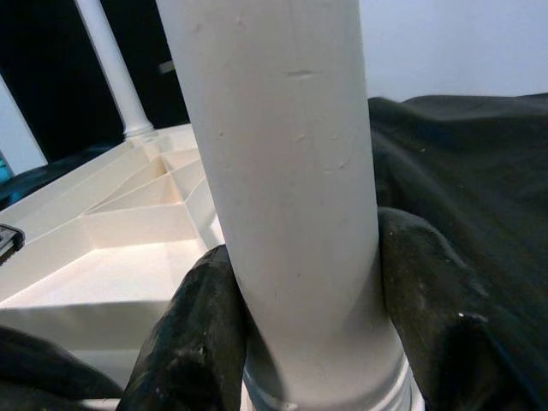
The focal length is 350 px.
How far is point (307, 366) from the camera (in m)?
0.077
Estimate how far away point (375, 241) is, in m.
0.075
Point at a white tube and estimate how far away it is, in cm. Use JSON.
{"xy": [271, 68], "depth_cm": 5.7}
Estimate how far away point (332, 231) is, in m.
0.067
